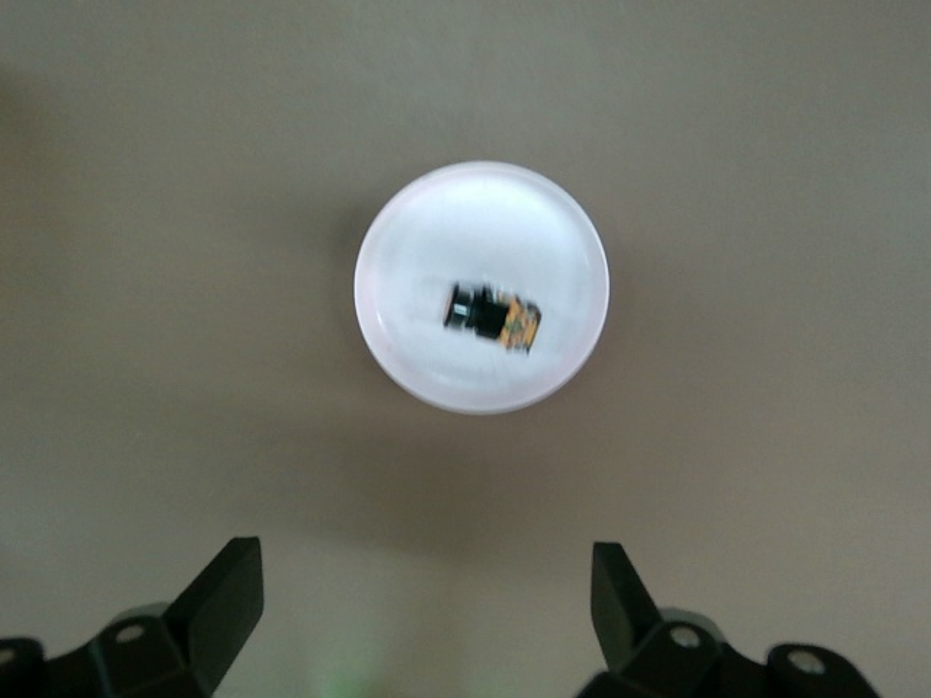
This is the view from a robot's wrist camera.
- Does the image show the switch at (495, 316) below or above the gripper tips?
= above
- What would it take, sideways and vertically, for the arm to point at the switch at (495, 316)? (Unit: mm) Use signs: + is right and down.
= [+32, -57]
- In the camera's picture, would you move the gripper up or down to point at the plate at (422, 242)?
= up
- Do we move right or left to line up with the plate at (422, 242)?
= left
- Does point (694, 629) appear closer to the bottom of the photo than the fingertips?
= yes
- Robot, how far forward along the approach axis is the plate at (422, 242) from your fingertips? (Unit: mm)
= 256
